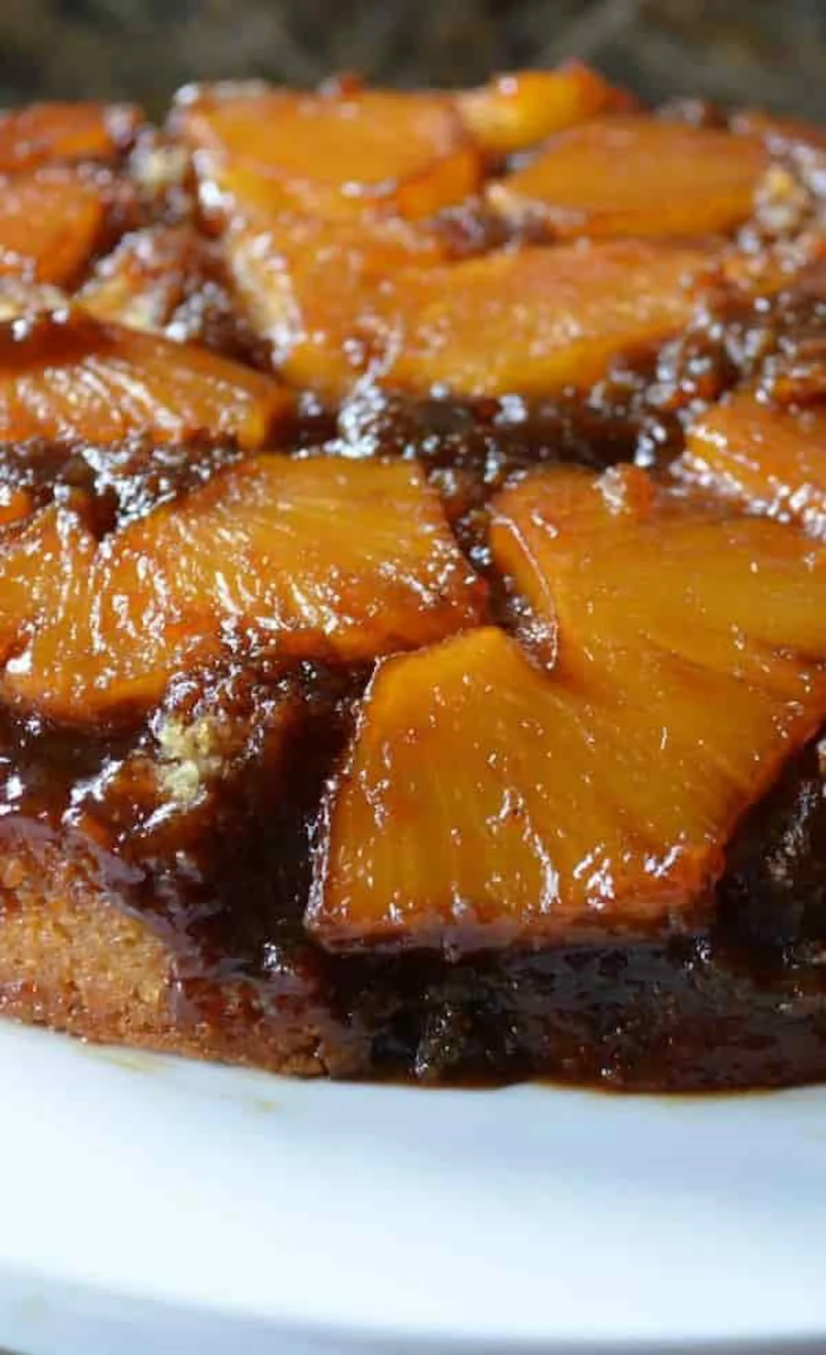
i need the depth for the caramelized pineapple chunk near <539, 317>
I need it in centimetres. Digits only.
37.6

